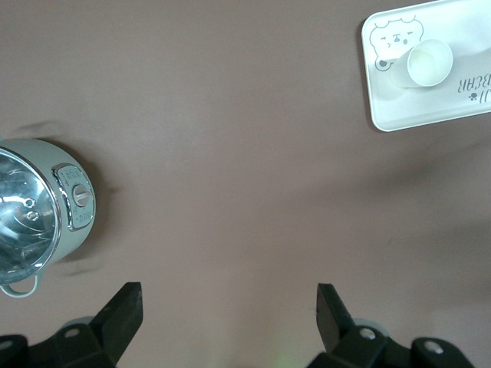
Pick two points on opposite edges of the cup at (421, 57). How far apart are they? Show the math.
Real size ≈ 7.7 cm
Edges: (421, 41), (421, 87)
Size in pixels = 87 - 41 = 46 px
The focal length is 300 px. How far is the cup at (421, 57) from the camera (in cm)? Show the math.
Depth = focal length × real size / size in pixels = 300 × 7.7 / 46 = 50.2 cm
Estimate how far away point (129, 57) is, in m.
0.569
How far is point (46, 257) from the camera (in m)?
0.496
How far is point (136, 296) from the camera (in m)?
0.144
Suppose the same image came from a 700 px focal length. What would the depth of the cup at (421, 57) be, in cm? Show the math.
Depth = focal length × real size / size in pixels = 700 × 7.7 / 46 = 117.2 cm
